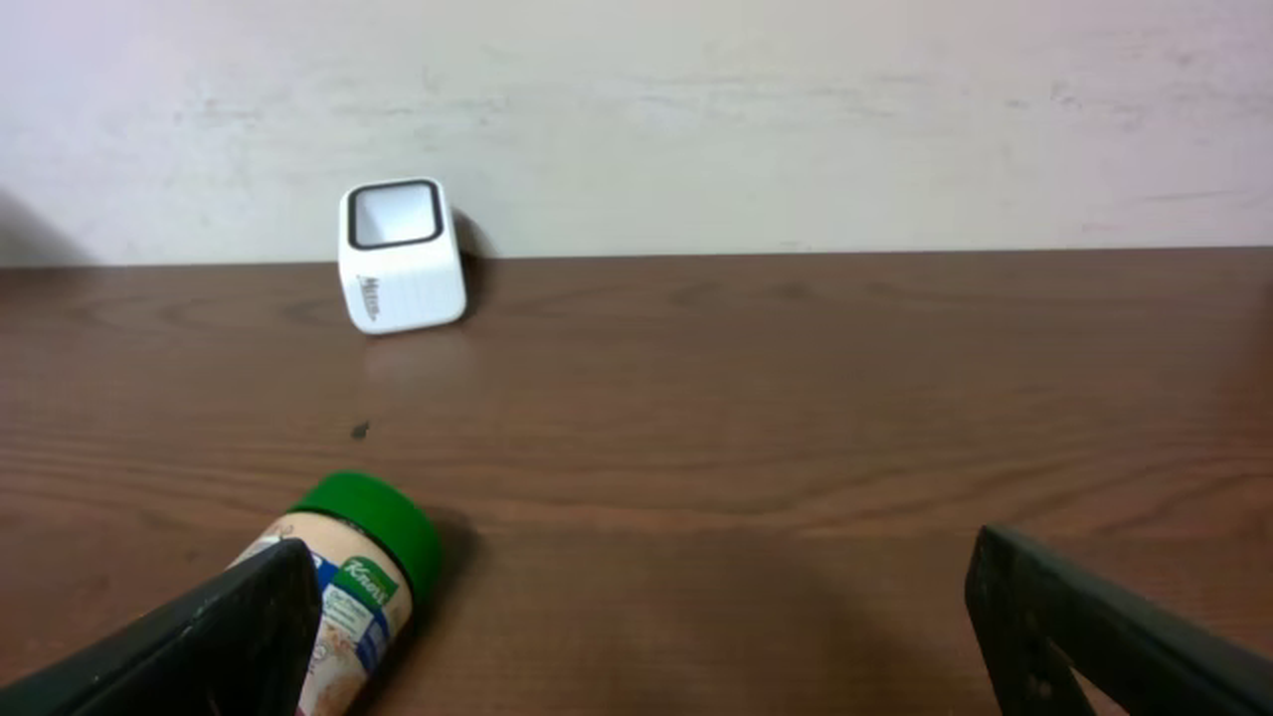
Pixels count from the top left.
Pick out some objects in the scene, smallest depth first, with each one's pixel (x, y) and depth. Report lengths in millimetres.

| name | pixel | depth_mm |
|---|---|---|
| bottle with green cap | [376, 553] | 240 |
| small white plastic container | [398, 255] | 477 |

